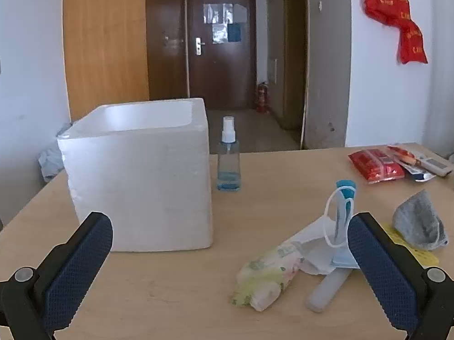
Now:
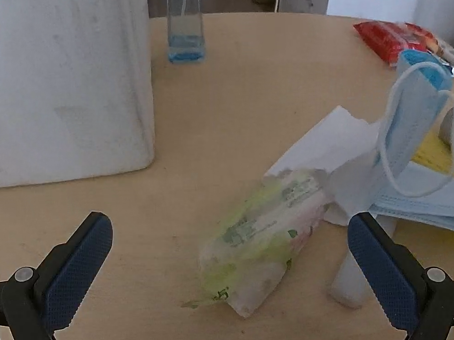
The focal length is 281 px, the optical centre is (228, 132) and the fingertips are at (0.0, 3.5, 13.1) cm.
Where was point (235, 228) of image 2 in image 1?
[254, 262]
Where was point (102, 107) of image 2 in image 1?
[191, 211]
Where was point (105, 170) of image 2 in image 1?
[184, 247]
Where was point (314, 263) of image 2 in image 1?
[298, 291]
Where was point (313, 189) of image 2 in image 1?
[293, 250]
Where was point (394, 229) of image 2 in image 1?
[347, 276]
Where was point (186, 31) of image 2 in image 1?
[229, 168]
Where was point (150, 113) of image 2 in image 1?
[211, 218]
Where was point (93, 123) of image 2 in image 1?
[184, 219]
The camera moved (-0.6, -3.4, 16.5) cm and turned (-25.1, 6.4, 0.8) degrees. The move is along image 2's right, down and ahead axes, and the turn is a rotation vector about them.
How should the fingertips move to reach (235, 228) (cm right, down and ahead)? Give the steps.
Match in image 1: (254, 262)
Lens distortion: too large to triangulate
Estimated depth ≈ 11.7 cm
Right of the camera = (x - centre x) · depth / focal length = (235 - 228) · 11.7 / 281 = 0.3 cm
Down from the camera = (y - centre y) · depth / focal length = (228 - 132) · 11.7 / 281 = 4.0 cm
From the fingertips = (right, down, depth) - fingertips = (0.3, 4.0, 11.7) - (0.0, 3.5, 13.1) = (0.3, 0.5, -1.4) cm
If I closed now, would that point be between the fingertips? yes
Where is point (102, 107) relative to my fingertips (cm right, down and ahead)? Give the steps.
Match in image 1: (191, 211)
Lens distortion: too large to triangulate
Estimated depth ≈ 14.7 cm
Right of the camera ≈ -7.1 cm
Down from the camera ≈ -1.5 cm
From the fingertips = (right, down, depth) - fingertips = (-7.1, -1.5, 14.7) - (0.0, 3.5, 13.1) = (-7.1, -5.0, 1.6) cm
If I closed now, would that point be between the fingertips? no
